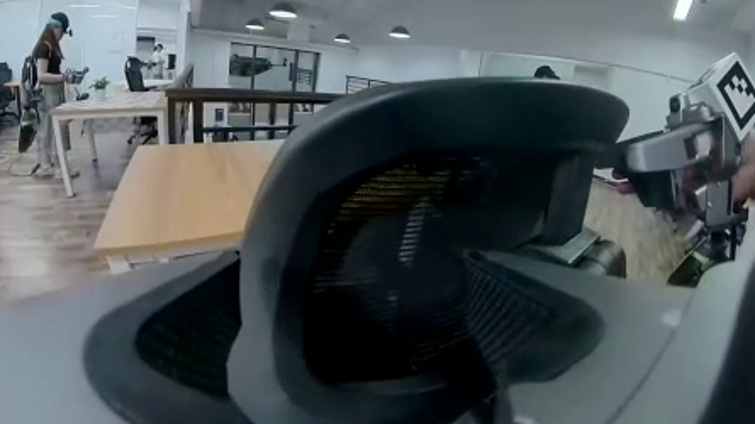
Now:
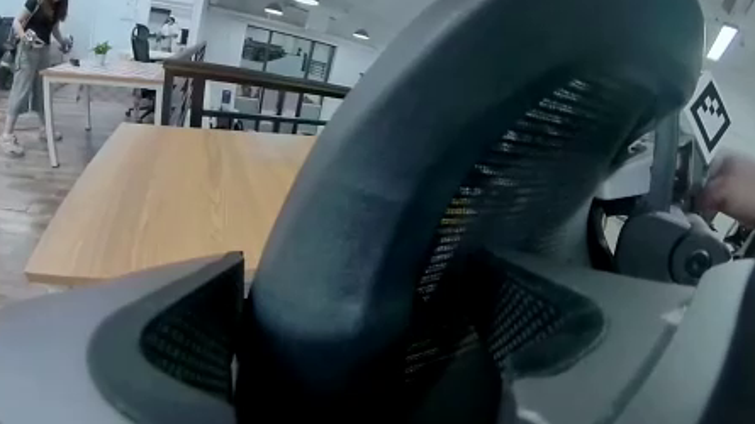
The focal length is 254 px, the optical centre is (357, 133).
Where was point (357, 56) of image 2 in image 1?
[341, 60]
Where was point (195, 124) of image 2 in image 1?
[198, 141]
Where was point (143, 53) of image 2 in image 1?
[137, 83]
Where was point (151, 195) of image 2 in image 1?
[180, 193]
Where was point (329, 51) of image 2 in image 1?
[314, 58]
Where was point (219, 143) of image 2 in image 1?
[221, 154]
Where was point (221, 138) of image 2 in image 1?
[222, 150]
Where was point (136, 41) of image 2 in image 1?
[129, 72]
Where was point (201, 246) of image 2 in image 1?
[223, 219]
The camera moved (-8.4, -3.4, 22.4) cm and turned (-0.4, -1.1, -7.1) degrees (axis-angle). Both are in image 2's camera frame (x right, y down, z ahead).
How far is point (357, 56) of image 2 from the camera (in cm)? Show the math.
In image 1: (341, 60)
Lens distortion: small
With the camera's turn undone = (341, 60) rotated by (0.4, 1.1, 7.1) degrees = (355, 57)
Parallax in x = 355 - 357 = -2 px, too small to triangulate
Depth ≈ 802.2 cm
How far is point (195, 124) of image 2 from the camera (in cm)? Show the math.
In image 1: (198, 141)
Lens distortion: too large to triangulate
Depth ≈ 116.3 cm
